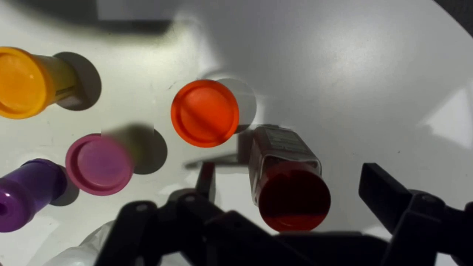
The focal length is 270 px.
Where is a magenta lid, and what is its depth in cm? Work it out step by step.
Position in the image: (99, 163)
Endpoints: (73, 143), (123, 187)
Apparent size = sqrt((123 - 73)^2 + (187 - 143)^2) = 67 px
Actual size: about 5.0 cm
Depth = focal length * actual size / apparent size = 270 * 5.0 / 67 = 20.1 cm
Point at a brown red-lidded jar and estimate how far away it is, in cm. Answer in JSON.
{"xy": [289, 188], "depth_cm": 16.2}
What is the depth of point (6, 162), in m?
0.268
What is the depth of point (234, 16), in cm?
23.2
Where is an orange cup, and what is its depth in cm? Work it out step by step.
Position in the image: (204, 107)
Endpoints: (205, 79), (205, 147)
Apparent size = 147 - 79 = 68 px
Actual size: about 5.0 cm
Depth = focal length * actual size / apparent size = 270 * 5.0 / 68 = 19.9 cm
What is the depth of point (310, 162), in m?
0.179
